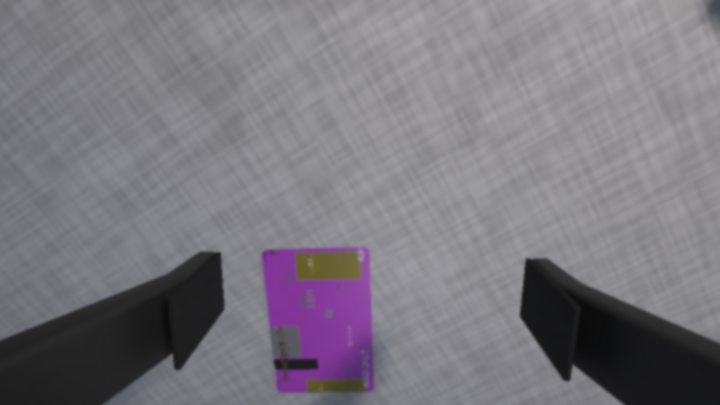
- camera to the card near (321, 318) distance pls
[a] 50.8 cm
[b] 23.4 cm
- [b] 23.4 cm
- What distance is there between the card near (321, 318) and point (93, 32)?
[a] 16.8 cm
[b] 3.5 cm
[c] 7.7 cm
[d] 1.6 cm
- [a] 16.8 cm
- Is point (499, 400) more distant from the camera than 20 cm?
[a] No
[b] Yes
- [b] Yes
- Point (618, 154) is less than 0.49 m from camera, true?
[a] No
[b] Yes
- [b] Yes
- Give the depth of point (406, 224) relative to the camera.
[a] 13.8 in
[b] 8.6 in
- [b] 8.6 in
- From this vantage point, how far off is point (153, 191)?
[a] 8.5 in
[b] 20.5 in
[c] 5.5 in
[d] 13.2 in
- [a] 8.5 in
